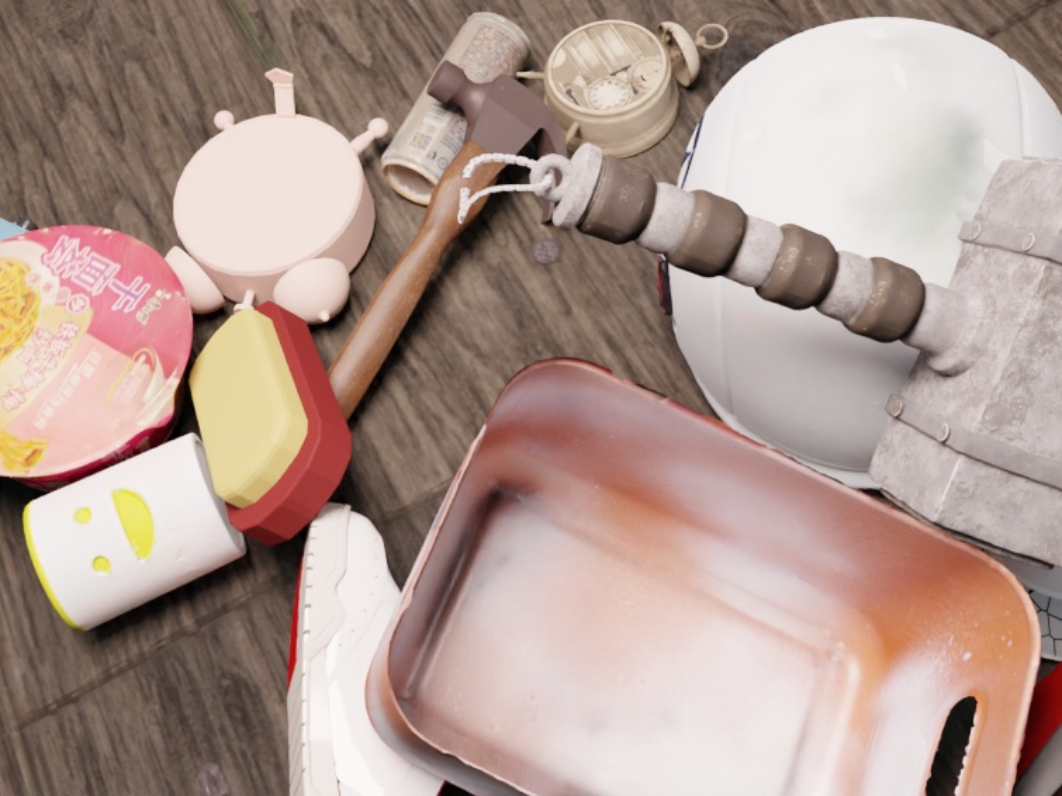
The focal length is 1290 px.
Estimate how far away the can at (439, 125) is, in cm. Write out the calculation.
Edge pixels: (510, 19), (393, 190)
Physical size ≈ 14.3 cm
Size in pixels = √((510 − 393)² + (190 − 19)²) = 207 px
Distance = focal length × physical size ÷ size in pixels = 1290 × 14.3 ÷ 207 = 89.1 cm
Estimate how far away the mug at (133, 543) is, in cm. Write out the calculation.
Edge pixels: (39, 581), (220, 498)
Physical size ≈ 11.8 cm
Size in pixels = √((220 − 39)² + (581 − 498)²) = 199 px
Distance = focal length × physical size ÷ size in pixels = 1290 × 11.8 ÷ 199 = 76.5 cm
